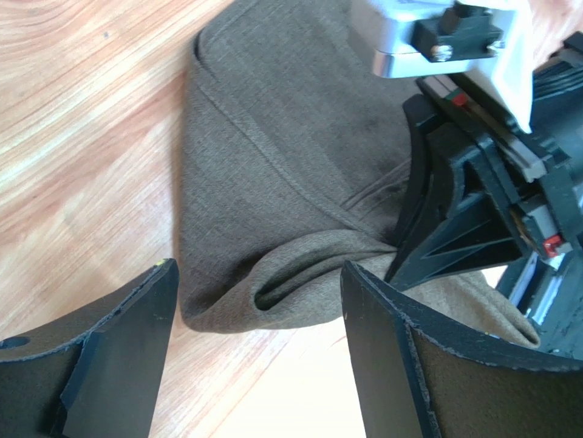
**Question:** How far away does the spot at pixel (351, 290) sit from the point where this was shot in inches? Return JSON.
**Answer:** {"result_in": 5.4}

**Question:** Give me the depth of the spot at pixel (376, 353). Give it in inches. Return JSON.
**Answer:** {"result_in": 4.2}

**Question:** What's the depth of the spot at pixel (288, 60) in this frame in inches? Return JSON.
**Answer:** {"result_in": 10.2}

**Question:** The spot at pixel (67, 87) from the spot at pixel (49, 142), distance in inches? Return JSON.
**Answer:** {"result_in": 1.2}

**Question:** how far is the spot at pixel (288, 60) from the spot at pixel (484, 90) in real life
Give it in inches. Return JSON.
**Answer:** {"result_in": 5.2}

**Question:** Looking at this photo, what's the depth of the spot at pixel (359, 187) in inches? Return JSON.
**Answer:** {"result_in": 10.9}

